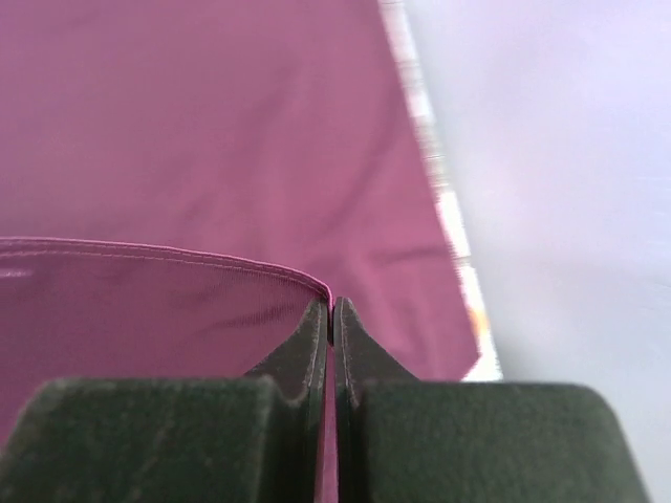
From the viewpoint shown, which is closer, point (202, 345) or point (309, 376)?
point (309, 376)

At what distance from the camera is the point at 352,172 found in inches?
13.41

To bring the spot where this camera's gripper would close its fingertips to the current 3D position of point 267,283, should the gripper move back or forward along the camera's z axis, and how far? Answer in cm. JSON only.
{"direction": "forward", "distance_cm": 8.1}

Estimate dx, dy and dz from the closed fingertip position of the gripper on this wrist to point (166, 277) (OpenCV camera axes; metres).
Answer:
(-0.088, -0.008, 0.066)

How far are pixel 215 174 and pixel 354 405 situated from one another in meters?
0.233

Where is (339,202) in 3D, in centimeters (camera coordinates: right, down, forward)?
(0.3, -4.2, 32.5)

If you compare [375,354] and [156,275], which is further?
[156,275]

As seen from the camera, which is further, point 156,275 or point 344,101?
point 344,101

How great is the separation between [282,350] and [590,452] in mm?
73

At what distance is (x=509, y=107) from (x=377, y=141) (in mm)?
147

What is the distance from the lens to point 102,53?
214 millimetres

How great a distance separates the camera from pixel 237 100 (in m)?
0.270

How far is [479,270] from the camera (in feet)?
1.534

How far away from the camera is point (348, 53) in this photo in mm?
357

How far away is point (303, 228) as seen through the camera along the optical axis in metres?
0.296

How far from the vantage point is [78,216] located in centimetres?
19.8

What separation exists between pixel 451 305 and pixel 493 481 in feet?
1.336

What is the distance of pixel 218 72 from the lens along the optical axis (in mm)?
263

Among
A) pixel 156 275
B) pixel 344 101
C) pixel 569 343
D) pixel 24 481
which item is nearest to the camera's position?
pixel 24 481

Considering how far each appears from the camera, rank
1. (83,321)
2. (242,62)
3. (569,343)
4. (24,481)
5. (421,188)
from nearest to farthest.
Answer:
1. (24,481)
2. (83,321)
3. (242,62)
4. (421,188)
5. (569,343)

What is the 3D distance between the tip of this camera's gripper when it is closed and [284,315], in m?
0.079

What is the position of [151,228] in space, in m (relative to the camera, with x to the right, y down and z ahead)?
(-0.100, -0.015, 0.221)

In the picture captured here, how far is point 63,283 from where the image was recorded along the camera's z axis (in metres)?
0.188

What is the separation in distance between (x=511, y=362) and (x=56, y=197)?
48.3cm

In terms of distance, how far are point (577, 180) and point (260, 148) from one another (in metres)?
0.302

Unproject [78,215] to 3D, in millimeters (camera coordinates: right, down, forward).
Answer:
(-125, -20, 198)

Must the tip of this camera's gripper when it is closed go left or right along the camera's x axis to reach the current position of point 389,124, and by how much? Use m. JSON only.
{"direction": "right", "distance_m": 0.052}
